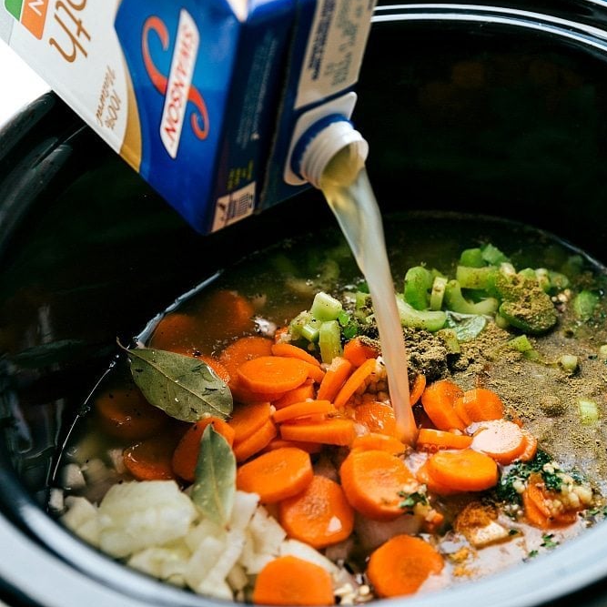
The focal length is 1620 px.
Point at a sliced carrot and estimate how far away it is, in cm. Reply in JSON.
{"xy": [293, 583], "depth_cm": 58.5}
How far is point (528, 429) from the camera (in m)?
0.691
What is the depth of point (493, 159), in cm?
80.8
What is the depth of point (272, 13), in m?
0.517
